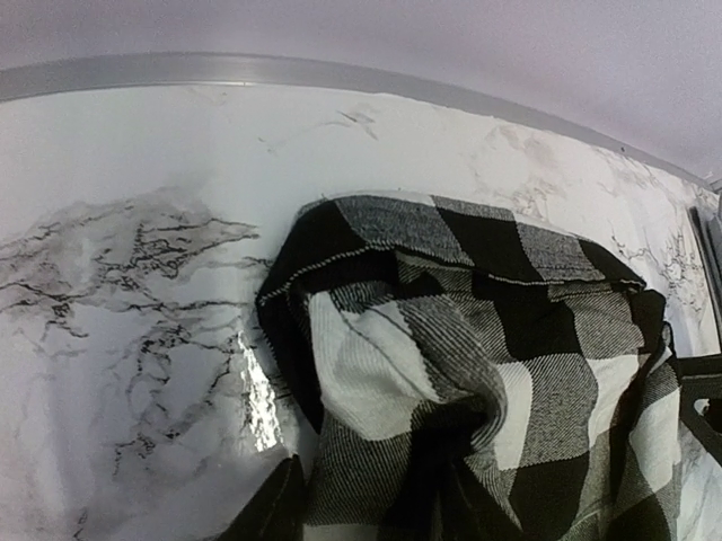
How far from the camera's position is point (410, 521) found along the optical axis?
3.51 inches

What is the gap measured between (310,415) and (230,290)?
0.044 meters

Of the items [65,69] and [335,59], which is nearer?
[65,69]

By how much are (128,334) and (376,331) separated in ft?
0.233

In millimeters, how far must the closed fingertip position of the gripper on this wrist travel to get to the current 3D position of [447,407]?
28

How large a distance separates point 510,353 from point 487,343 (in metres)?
0.010

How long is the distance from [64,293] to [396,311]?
0.098m

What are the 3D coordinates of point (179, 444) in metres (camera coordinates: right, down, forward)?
(-0.053, 0.047, 0.091)

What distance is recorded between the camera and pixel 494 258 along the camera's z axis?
125 mm

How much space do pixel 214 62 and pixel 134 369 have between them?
0.129 m

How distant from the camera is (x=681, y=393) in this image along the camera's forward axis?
0.472ft

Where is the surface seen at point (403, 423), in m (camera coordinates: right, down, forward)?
(0.009, 0.037, 0.092)

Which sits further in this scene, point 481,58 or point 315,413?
point 481,58

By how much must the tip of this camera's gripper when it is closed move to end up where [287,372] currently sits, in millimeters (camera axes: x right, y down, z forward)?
(-24, -26, 12)

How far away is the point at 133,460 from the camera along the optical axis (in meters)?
0.084

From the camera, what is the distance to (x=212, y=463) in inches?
3.64

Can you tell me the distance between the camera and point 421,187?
14.9 centimetres

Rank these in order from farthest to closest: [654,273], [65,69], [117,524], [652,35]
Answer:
[654,273] > [652,35] > [65,69] > [117,524]

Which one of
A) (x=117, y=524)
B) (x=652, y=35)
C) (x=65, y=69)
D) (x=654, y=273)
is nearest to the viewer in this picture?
(x=117, y=524)

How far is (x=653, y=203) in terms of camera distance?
0.248 meters

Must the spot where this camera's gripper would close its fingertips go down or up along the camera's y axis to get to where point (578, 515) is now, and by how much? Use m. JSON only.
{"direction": "down", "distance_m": 0.050}

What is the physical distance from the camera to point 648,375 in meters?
0.142

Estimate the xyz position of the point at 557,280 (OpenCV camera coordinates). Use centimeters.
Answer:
(7.3, 0.1, 13.4)

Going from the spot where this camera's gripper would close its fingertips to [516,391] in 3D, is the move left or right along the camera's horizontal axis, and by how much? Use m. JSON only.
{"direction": "right", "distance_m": 0.048}

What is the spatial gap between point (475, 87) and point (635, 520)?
0.805 feet

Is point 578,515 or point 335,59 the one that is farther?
point 335,59

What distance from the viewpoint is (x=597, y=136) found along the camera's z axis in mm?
244
